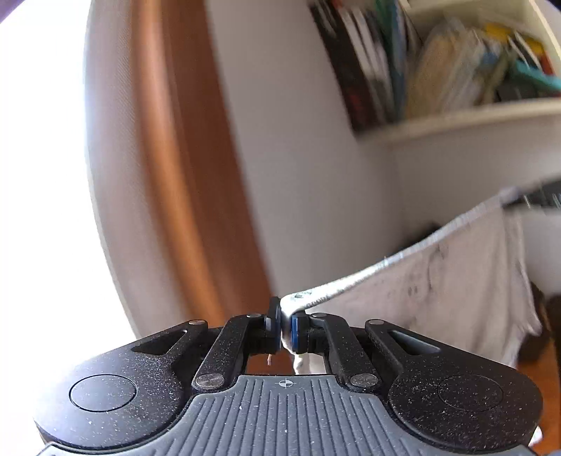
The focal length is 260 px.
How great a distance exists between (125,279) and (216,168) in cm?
18.7

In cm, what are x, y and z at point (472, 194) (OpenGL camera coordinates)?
(52.4, 11.9, -59.6)

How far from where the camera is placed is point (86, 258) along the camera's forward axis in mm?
268

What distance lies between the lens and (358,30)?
44.8cm

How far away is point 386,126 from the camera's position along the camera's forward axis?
50.3cm

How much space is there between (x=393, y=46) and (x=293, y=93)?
30.1cm

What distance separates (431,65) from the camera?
16.29 inches

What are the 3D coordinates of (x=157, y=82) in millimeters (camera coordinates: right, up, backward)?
(-150, 181, -243)

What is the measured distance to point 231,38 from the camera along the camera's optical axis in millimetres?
304

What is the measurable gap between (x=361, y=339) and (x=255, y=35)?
45.0 centimetres

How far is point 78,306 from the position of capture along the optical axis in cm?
25.1

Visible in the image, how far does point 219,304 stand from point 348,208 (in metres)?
0.289

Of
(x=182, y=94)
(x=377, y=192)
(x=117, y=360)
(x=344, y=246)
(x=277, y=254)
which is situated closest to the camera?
(x=117, y=360)

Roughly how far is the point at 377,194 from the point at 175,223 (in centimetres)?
43.1

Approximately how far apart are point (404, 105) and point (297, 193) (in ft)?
1.141

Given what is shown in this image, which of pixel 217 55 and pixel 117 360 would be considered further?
pixel 217 55

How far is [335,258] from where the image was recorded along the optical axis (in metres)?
0.428

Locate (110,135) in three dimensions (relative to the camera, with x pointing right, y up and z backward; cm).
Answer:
(-22.2, 12.7, -26.1)

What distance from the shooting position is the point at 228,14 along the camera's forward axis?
0.302 m

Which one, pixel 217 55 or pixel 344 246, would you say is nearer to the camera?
pixel 217 55

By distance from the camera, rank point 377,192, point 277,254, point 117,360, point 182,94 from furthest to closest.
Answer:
point 377,192 → point 277,254 → point 182,94 → point 117,360

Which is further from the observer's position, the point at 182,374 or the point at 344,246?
the point at 344,246

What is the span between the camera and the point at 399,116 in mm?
491
